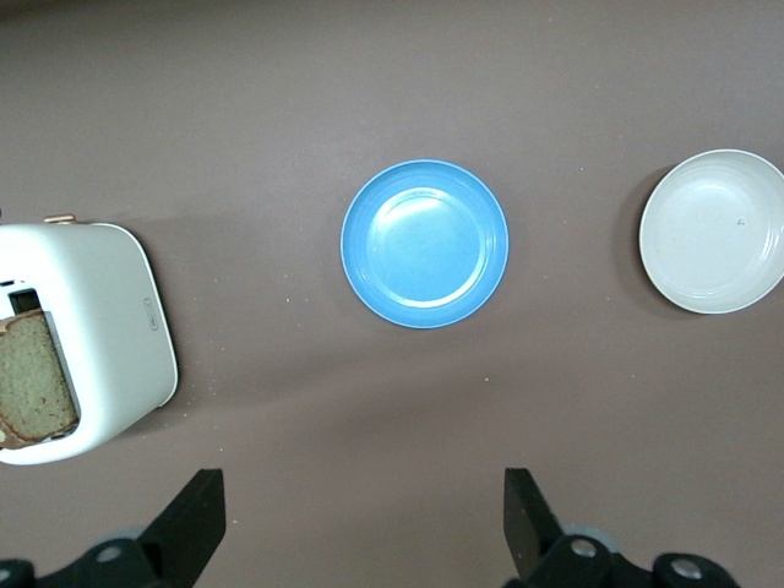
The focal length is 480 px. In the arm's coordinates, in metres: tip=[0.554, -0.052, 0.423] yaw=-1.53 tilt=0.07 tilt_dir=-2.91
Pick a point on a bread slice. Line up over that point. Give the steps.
Bread slice: pixel (37, 403)
Going straight down, the gripper lands at: (383, 298)
Error right in the image ~ -0.301 m
Error up in the image ~ -0.059 m
Image right, in the arm's axes = (cos(yaw), sin(yaw)) = (cos(-1.53), sin(-1.53)) = (0.041, -0.999)
Image up, in the arm's axes = (-sin(yaw), cos(yaw)) = (0.999, 0.041)
Move = error right * image right + error up * image up = -0.301 * (0.041, -0.999) + (-0.059) * (0.999, 0.041) = (-0.071, 0.298) m
New position = tip + move = (0.554, -0.052) + (-0.071, 0.298) = (0.483, 0.246) m
Length of the move = sqrt((-0.071)**2 + 0.298**2) = 0.306 m
Lined up before the move (within 0.02 m)? 0.306 >= 0.02, so no
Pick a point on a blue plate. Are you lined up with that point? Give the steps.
Blue plate: pixel (425, 235)
Going straight down, the gripper lands at: (383, 298)
Error right in the image ~ 0.053 m
Error up in the image ~ 0.074 m
Image right, in the arm's axes = (cos(yaw), sin(yaw)) = (cos(-1.53), sin(-1.53)) = (0.041, -0.999)
Image up, in the arm's axes = (-sin(yaw), cos(yaw)) = (0.999, 0.041)
Move = error right * image right + error up * image up = 0.053 * (0.041, -0.999) + 0.074 * (0.999, 0.041) = (0.076, -0.050) m
New position = tip + move = (0.554, -0.052) + (0.076, -0.050) = (0.630, -0.102) m
Length of the move = sqrt(0.076**2 + (-0.050)**2) = 0.091 m
Lined up (within 0.02 m)? 0.091 >= 0.02, so no
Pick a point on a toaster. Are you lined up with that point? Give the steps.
Toaster: pixel (80, 272)
Going straight down, the gripper lands at: (383, 298)
Error right in the image ~ -0.279 m
Error up in the image ~ 0.051 m
Image right, in the arm's axes = (cos(yaw), sin(yaw)) = (cos(-1.53), sin(-1.53)) = (0.041, -0.999)
Image up, in the arm's axes = (-sin(yaw), cos(yaw)) = (0.999, 0.041)
Move = error right * image right + error up * image up = -0.279 * (0.041, -0.999) + 0.051 * (0.999, 0.041) = (0.040, 0.281) m
New position = tip + move = (0.554, -0.052) + (0.040, 0.281) = (0.594, 0.229) m
Length of the move = sqrt(0.040**2 + 0.281**2) = 0.284 m
Lined up (within 0.02 m)? 0.284 >= 0.02, so no
